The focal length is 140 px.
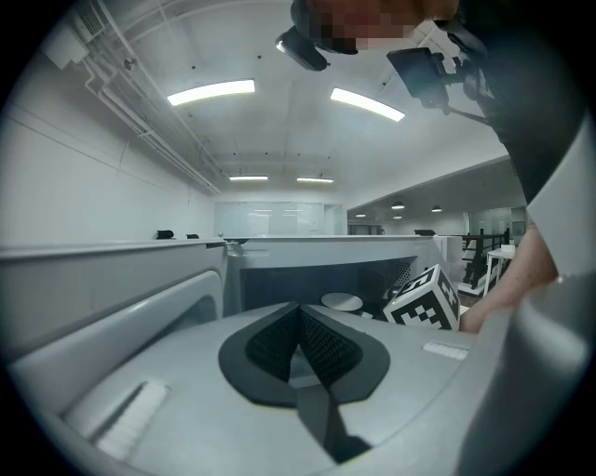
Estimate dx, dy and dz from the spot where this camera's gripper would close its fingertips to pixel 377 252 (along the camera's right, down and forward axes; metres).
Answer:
(0.109, -0.029, 0.081)

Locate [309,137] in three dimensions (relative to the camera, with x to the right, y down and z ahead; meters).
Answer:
(0.329, -2.829, 3.514)

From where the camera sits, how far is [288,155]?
4514 millimetres

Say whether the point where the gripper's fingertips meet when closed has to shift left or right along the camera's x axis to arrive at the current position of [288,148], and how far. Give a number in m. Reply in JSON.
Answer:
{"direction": "left", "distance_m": 0.321}

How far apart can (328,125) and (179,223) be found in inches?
189.47

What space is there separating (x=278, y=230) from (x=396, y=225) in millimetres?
6027

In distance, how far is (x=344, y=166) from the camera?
5.22 metres

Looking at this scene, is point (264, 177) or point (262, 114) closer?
point (262, 114)

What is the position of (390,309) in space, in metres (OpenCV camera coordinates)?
(0.103, 0.082, 0.130)

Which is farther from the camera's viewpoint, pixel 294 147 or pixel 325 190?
pixel 325 190

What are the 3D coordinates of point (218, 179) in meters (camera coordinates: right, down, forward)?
(-3.299, -2.343, 5.157)

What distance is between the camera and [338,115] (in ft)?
8.66

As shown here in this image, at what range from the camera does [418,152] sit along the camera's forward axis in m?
2.37

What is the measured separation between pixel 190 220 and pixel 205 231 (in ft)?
3.05

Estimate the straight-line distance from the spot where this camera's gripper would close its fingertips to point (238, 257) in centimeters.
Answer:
9.1

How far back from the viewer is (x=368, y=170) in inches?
170.93

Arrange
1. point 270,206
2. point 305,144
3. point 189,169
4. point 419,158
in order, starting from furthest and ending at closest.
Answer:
1. point 270,206
2. point 305,144
3. point 189,169
4. point 419,158

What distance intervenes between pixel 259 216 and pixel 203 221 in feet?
7.03

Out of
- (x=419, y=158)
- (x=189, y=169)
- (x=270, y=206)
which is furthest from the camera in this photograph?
(x=270, y=206)

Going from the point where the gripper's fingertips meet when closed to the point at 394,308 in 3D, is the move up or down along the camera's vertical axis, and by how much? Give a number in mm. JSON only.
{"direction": "down", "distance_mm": 27}

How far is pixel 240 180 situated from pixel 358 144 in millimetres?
4606

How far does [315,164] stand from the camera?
508.7 cm

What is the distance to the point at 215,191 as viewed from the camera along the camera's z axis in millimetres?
5007

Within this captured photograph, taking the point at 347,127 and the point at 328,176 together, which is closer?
the point at 347,127

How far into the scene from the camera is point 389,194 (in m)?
3.63

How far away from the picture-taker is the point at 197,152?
11.329 feet

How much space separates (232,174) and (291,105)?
3.68 metres
